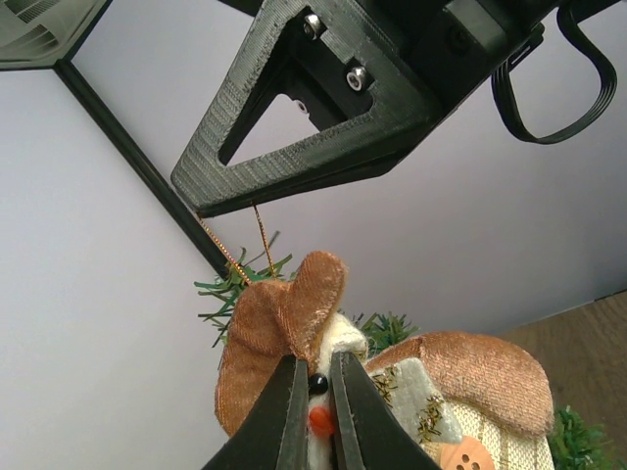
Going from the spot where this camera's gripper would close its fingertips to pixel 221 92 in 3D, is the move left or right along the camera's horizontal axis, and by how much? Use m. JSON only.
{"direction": "left", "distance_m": 0.030}

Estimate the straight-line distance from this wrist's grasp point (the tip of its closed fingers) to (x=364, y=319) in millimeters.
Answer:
806

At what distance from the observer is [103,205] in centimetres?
74.0

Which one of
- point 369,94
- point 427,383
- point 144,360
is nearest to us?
point 427,383

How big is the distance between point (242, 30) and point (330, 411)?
74.5cm

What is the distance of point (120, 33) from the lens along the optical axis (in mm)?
747

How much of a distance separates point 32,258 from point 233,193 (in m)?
0.637

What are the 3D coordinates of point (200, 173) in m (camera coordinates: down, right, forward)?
(-0.019, -0.035, 0.116)

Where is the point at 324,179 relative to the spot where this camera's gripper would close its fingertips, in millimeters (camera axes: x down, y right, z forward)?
(-55, 2, 36)

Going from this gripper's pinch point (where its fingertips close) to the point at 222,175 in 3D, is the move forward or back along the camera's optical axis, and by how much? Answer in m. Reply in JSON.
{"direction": "forward", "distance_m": 0.021}

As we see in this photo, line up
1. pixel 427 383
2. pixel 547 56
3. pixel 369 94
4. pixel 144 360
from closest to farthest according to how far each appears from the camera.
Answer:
pixel 427 383 → pixel 369 94 → pixel 547 56 → pixel 144 360

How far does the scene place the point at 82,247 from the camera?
668mm

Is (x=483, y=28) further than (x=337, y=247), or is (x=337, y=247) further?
(x=337, y=247)

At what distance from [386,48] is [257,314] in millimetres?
85

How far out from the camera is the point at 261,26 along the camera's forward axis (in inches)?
4.60

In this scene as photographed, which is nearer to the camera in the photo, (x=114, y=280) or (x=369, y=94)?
(x=369, y=94)

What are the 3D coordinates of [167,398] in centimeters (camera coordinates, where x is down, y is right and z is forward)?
(27.8, -26.2, 66.2)

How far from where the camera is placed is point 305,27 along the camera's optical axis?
0.118m

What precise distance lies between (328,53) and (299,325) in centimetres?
8.3

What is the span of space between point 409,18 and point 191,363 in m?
0.746

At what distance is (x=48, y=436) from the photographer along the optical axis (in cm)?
50.6

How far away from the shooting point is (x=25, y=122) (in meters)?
0.689

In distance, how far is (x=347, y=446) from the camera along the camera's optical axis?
2.37 inches

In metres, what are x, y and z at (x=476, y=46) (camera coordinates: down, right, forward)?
(-0.049, 0.040, 0.096)

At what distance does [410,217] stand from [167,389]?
0.548 metres

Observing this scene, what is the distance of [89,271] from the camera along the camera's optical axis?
0.657m
